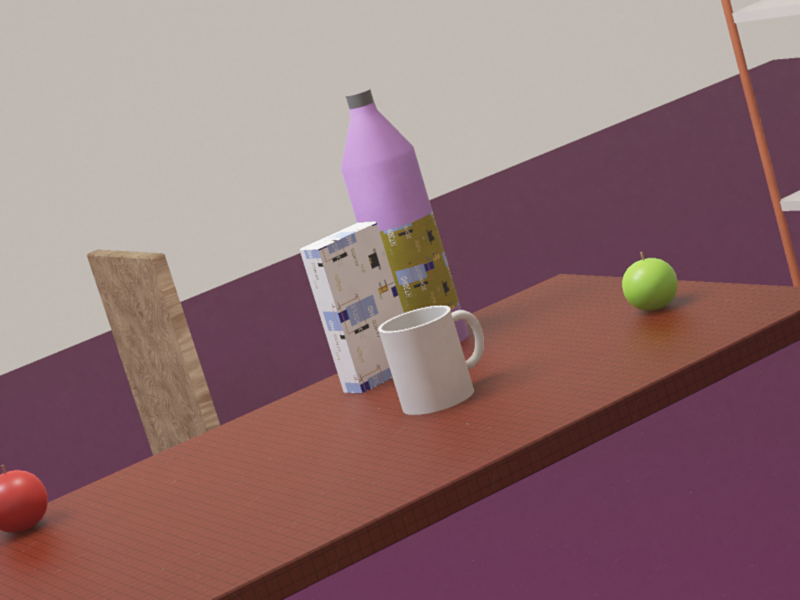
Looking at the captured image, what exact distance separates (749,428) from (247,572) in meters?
2.384

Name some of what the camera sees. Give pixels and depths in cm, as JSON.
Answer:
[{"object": "mug", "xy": [430, 358], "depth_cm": 213.2}, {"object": "box", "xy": [354, 302], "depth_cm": 229.2}]

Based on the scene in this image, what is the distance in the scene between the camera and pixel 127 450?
5.291m

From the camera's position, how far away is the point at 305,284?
668.2cm

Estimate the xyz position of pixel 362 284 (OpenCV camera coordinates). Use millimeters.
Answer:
(-42, -17, 2300)

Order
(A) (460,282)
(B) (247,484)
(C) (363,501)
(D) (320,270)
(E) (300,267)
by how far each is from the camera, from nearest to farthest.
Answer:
(C) (363,501) → (B) (247,484) → (D) (320,270) → (A) (460,282) → (E) (300,267)

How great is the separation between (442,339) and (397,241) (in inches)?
9.68

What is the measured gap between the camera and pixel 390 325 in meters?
2.188

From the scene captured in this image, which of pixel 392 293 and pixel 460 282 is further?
pixel 460 282

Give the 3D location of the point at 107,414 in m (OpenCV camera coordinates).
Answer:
(-0.818, 0.320, 5.736)

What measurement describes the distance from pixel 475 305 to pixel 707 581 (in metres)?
2.398

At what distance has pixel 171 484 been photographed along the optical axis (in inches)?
85.33

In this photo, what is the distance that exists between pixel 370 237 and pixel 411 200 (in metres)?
0.076

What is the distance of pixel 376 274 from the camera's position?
7.586 feet

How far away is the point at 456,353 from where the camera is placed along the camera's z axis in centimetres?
215.0

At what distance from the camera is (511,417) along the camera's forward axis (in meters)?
2.046

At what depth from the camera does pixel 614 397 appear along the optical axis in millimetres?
2012

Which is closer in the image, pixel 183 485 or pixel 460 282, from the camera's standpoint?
pixel 183 485
